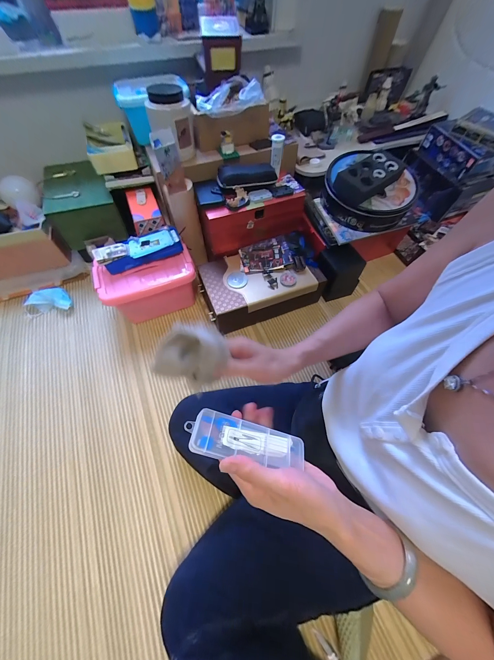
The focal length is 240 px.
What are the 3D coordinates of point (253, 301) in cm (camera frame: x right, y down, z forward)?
(1.9, -7.9, 65.2)

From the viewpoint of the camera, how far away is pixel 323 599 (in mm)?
384

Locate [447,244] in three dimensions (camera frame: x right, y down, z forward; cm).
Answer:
(21.6, -9.2, 25.4)

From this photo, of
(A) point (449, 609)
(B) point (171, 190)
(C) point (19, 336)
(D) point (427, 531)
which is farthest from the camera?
(C) point (19, 336)

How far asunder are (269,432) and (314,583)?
0.341 metres

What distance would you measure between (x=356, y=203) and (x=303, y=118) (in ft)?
1.435

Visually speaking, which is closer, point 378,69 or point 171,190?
point 171,190

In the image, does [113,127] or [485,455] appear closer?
[485,455]

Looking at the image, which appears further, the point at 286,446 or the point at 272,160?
the point at 272,160

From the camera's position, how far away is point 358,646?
1.293 feet

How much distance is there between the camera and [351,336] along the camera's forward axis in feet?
1.160

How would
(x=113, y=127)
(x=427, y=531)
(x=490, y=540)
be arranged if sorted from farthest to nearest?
(x=113, y=127)
(x=427, y=531)
(x=490, y=540)

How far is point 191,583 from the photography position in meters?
0.396

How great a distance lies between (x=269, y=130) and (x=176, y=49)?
0.334 metres

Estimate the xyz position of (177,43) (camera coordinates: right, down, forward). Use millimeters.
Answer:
(-200, -820, 677)

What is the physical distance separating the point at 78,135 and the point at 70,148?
0.059 m

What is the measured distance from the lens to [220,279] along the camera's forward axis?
0.682 meters

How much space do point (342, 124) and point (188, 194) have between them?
2.052 ft

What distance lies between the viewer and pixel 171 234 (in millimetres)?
670

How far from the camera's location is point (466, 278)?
20.7 cm

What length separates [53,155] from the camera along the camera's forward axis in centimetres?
80.6

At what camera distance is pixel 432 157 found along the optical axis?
77.4 centimetres

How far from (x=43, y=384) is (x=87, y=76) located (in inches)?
33.87
